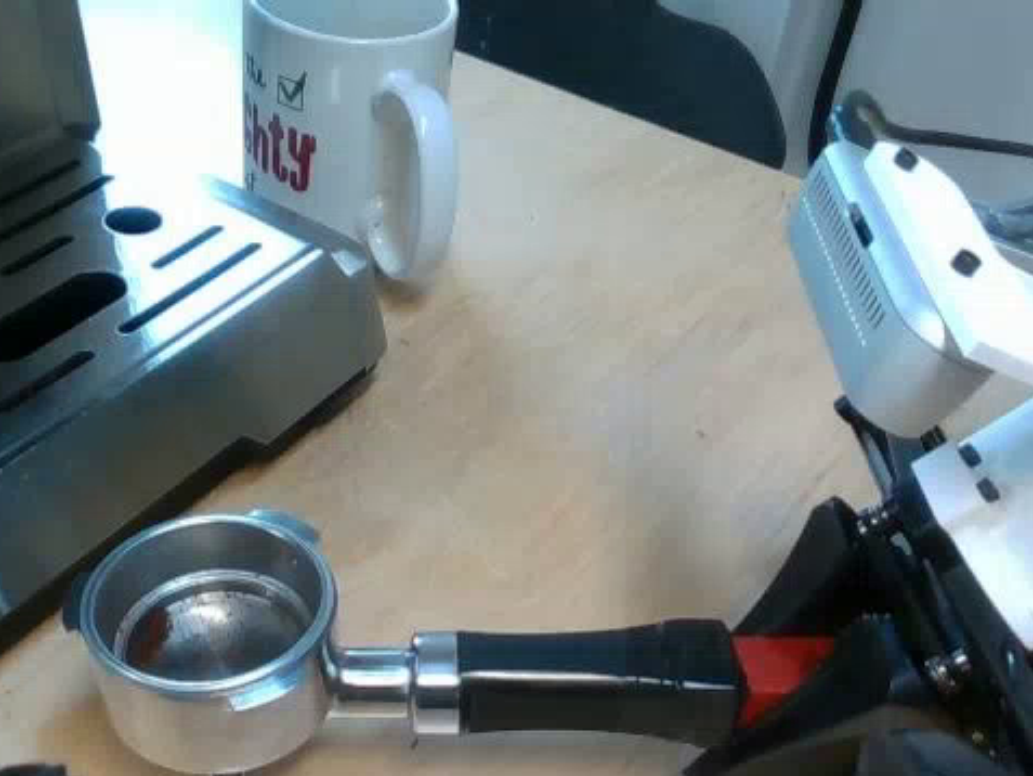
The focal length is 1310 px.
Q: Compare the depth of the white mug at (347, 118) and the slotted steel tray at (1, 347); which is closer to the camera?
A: slotted steel tray
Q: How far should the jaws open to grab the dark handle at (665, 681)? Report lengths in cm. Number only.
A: 2.4
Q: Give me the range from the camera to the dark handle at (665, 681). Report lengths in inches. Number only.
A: 12.6
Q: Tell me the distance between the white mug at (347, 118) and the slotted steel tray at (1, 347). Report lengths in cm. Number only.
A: 16.8
